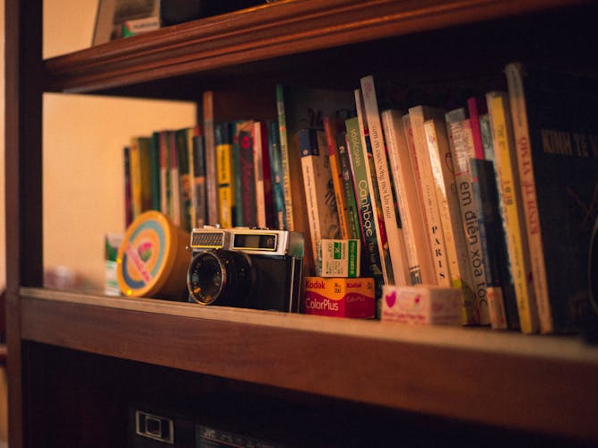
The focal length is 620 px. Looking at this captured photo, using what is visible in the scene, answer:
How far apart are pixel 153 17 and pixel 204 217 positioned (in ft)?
1.50

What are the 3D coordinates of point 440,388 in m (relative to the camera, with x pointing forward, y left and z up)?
(0.58, -0.13, -0.15)

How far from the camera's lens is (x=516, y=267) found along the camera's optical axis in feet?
2.22

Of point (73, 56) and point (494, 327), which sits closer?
point (494, 327)

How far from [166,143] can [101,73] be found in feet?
0.64

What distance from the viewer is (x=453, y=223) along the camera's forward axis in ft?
2.49

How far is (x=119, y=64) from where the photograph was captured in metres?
0.97

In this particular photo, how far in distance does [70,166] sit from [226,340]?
148 centimetres

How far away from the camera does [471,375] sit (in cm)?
56

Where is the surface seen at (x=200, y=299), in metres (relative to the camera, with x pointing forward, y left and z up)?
(0.86, 0.14, -0.11)

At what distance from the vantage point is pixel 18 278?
1064mm

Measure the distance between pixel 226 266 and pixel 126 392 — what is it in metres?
0.47

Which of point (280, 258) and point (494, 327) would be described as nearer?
point (494, 327)

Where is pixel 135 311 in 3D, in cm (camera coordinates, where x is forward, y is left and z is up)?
(88, 23, -12)

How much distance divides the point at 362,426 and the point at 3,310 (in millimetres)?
1585

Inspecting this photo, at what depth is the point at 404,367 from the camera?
61cm

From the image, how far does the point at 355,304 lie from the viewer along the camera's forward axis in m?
0.81

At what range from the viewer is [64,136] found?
205 centimetres

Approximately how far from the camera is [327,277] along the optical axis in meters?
0.84

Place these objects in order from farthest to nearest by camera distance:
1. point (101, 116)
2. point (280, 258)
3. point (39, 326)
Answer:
point (101, 116) > point (39, 326) > point (280, 258)

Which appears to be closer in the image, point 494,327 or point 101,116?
point 494,327

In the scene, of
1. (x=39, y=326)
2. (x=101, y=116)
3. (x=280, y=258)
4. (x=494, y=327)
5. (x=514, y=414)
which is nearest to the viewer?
(x=514, y=414)

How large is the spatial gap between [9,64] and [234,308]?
0.66 metres
